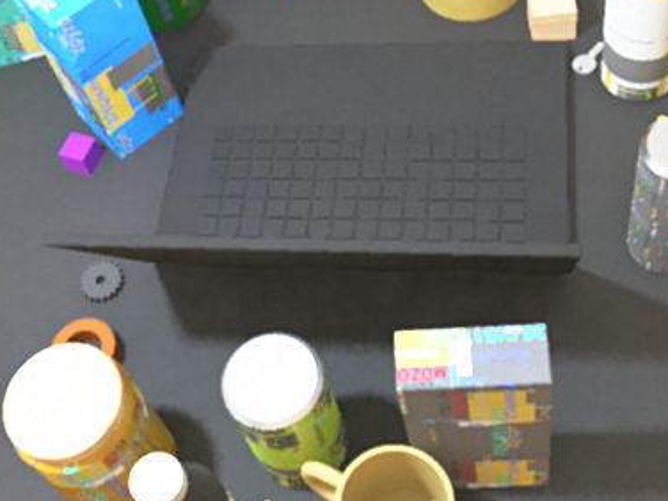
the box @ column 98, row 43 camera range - 86.9 cm.
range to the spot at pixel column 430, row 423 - 68.8 cm.
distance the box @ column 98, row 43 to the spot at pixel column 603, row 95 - 42.0 cm.
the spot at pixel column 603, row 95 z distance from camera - 93.9 cm.
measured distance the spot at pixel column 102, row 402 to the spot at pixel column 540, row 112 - 43.6 cm.
